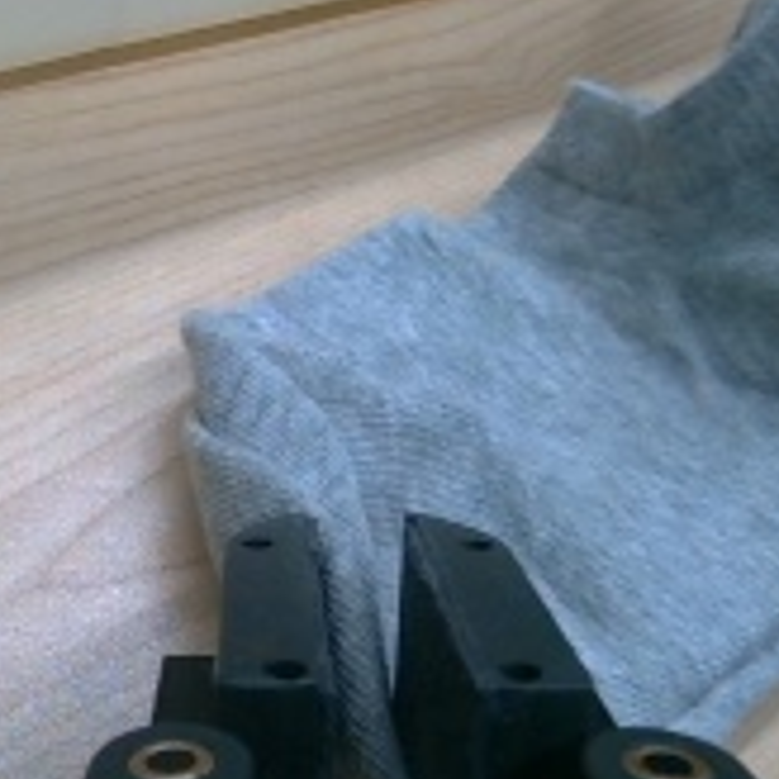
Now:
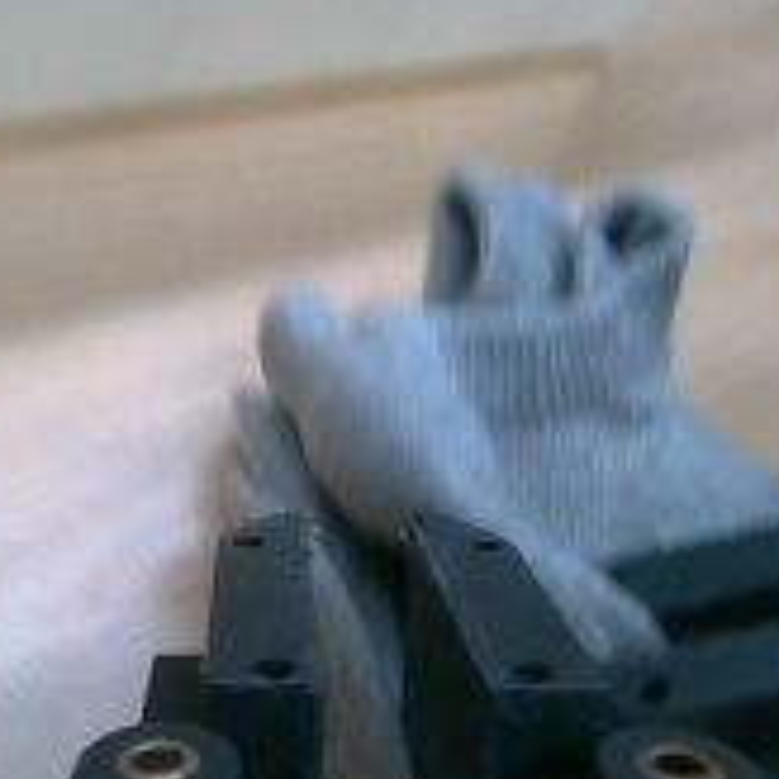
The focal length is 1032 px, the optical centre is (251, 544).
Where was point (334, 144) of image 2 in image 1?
[324, 75]
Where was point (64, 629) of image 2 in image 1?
[18, 618]
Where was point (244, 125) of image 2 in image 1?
[223, 63]
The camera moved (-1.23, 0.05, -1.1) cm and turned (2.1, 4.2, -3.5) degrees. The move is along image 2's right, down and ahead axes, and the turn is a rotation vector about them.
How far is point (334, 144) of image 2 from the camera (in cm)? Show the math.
Same point in image 1: (324, 75)
Lens distortion: small
With the camera's turn undone = (324, 75) rotated by (-2.1, -4.2, 3.5) degrees = (275, 124)
Shift in x = 275 - 334 = -59 px
Pixels from centre = 275 - 251 = 24 px
Depth = (focal length · move right - pixels from centre · move ahead) / shift = (1032 · (-1.23) - 24 · (-1.1)) / (-59) = (-1269.36 - (-26.4)) / (-59) = -1242.96 / (-59) = 21.1 cm
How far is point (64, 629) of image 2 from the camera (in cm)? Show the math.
Same point in image 1: (18, 618)
Lens distortion: small
With the camera's turn undone = (18, 618) rotated by (-2.1, -4.2, 3.5) degrees = (-69, 641)
Shift in x = -69 - 64 = -133 px
Pixels from centre = -69 - 251 = -320 px
Depth = (focal length · move right - pixels from centre · move ahead) / shift = (1032 · (-1.23) - (-320) · (-1.1)) / (-133) = (-1269.36 - 352) / (-133) = -1621.36 / (-133) = 12.2 cm
